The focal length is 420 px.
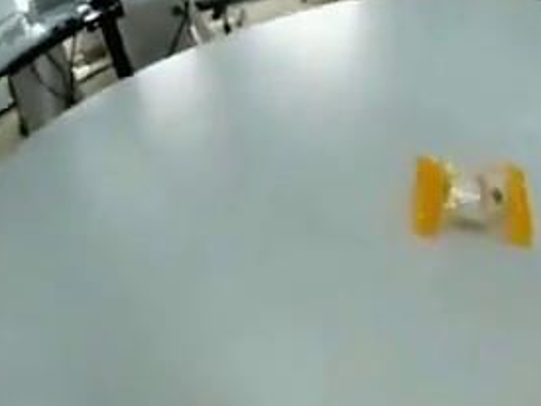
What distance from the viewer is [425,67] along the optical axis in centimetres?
39.7

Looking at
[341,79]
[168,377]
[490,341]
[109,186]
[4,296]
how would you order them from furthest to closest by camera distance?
1. [341,79]
2. [109,186]
3. [4,296]
4. [168,377]
5. [490,341]

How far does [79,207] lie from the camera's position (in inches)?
12.48

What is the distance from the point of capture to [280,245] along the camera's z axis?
23.2 cm

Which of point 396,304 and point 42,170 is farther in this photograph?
point 42,170

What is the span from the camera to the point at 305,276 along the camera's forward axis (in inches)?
8.28

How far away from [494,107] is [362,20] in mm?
309

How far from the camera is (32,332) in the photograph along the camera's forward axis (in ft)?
0.746

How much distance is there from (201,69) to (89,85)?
316.4cm

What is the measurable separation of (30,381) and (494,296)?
0.260m

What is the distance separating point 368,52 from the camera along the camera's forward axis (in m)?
0.447

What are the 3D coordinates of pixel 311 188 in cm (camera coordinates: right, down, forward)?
(2.6, -0.9, 26.6)

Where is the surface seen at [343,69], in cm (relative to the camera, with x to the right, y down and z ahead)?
(6.8, -14.0, 41.4)

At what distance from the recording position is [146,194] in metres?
0.303

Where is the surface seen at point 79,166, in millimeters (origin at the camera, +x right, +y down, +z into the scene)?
(-185, -44, 375)

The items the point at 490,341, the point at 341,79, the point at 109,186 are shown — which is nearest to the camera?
the point at 490,341

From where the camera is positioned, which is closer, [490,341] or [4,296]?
[490,341]

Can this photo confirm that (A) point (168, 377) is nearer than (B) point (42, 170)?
Yes

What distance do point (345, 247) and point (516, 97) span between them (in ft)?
0.817

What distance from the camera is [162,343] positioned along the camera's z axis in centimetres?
19.8

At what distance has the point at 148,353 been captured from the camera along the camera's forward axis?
19.5 centimetres

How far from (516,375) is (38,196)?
402mm

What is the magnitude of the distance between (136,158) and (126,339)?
188 millimetres
